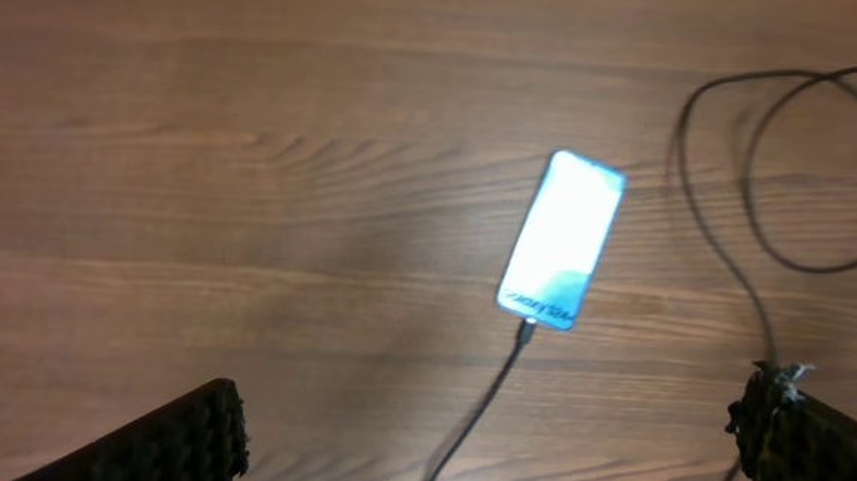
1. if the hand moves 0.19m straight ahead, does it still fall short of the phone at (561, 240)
yep
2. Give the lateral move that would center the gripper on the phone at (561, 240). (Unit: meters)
right 0.076m
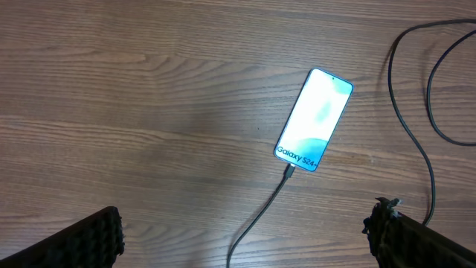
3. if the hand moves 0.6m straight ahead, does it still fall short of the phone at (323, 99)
nope
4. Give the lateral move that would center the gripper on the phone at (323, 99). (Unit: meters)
right 0.136m
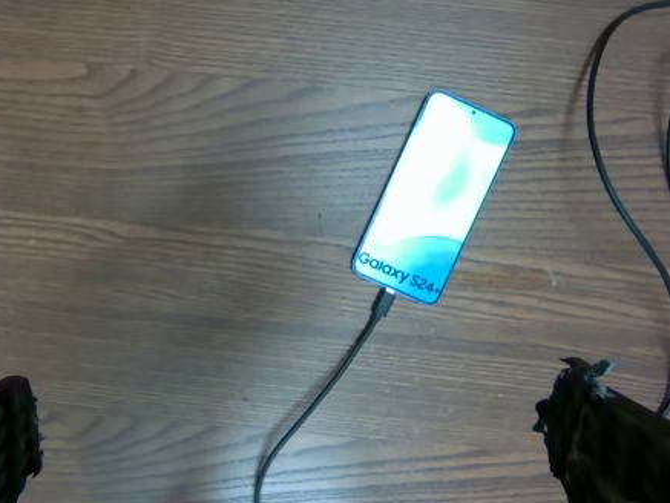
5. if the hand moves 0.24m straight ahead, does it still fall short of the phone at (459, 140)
yep
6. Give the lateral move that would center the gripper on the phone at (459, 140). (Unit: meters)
right 0.141m
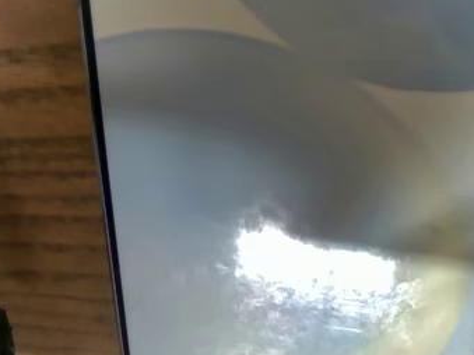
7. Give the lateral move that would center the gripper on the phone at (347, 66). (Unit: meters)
right 0.019m
